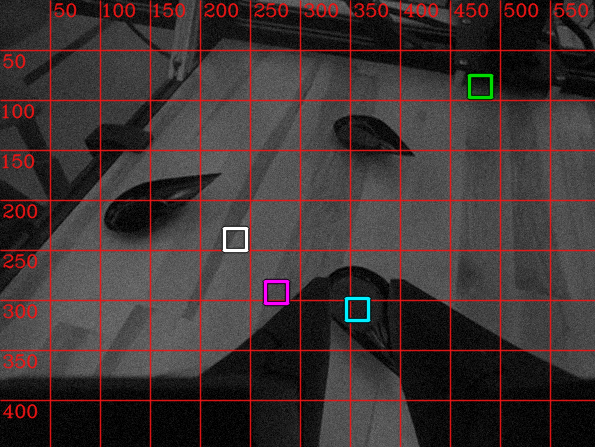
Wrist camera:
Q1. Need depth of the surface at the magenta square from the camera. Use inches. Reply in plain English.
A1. The surface at the magenta square appears at a camera distance of 11.6 inches.

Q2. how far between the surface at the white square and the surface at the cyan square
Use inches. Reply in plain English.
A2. The 3D distance between the surface at the white square and the surface at the cyan square comes to 4.5 inches.

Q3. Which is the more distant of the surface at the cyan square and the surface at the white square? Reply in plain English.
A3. Comparing the surface at the white square and the surface at the cyan square, the more distant object is the surface at the white square.

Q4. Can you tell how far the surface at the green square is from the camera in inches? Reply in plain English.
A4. The camera sees the surface at the green square at a depth of 18.2 inches.

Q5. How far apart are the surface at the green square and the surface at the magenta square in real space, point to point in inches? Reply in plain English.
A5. The 3D distance between the surface at the green square and the surface at the magenta square comes to 13.9 inches.

